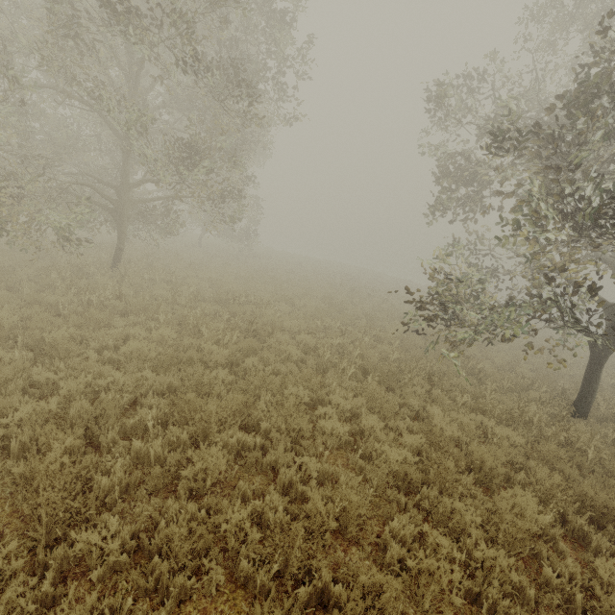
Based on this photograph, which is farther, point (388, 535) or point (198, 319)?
point (198, 319)

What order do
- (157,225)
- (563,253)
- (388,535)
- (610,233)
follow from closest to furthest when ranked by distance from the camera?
(388,535) < (610,233) < (563,253) < (157,225)

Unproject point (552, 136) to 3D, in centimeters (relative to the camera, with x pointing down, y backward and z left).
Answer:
(-310, -559, -445)

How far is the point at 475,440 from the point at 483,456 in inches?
32.6

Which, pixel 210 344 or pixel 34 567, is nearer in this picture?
pixel 34 567

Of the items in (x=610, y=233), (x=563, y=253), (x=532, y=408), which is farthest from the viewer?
(x=532, y=408)

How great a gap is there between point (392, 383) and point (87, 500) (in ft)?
22.2

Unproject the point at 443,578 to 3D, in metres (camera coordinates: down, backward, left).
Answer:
(2.87, -3.25, -1.44)

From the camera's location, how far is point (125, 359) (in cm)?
633

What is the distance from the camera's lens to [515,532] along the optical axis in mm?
4176

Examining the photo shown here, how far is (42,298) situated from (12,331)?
1808 mm

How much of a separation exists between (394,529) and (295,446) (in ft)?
6.20

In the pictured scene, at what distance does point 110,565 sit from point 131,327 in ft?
19.3

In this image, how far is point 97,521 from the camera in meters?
3.34

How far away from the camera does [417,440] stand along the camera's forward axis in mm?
5801

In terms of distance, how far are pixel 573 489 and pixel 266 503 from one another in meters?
5.39

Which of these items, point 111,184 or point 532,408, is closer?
point 532,408

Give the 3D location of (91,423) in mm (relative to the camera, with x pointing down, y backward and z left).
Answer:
(1681, -4465, 3132)

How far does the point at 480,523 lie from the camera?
420 cm

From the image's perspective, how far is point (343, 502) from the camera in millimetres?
3898

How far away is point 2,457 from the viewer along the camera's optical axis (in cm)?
397

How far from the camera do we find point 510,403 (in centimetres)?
831

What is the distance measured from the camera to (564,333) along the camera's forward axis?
6.72 meters
